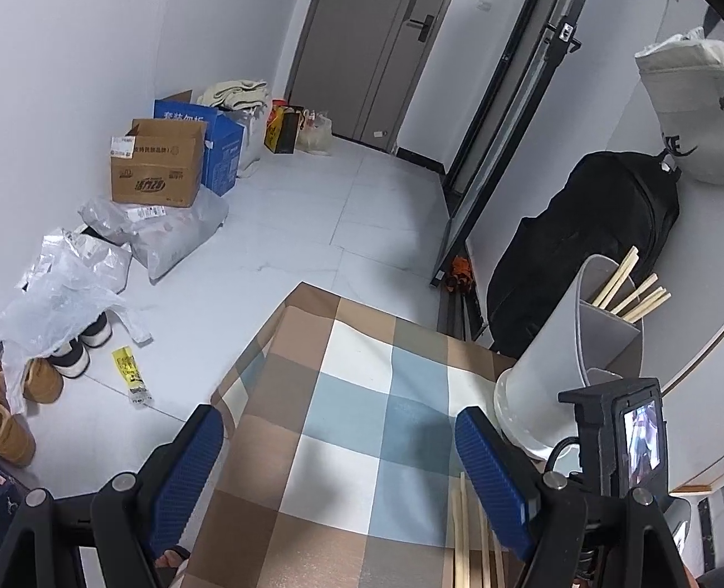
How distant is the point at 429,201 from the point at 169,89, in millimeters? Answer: approximately 1417 mm
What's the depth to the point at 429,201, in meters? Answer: approximately 1.859 m
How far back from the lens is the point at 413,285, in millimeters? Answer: approximately 1189 mm
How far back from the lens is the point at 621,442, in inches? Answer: approximately 4.8 in
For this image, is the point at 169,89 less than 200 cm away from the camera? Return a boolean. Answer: true
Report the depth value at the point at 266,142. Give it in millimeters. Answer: approximately 1724 mm
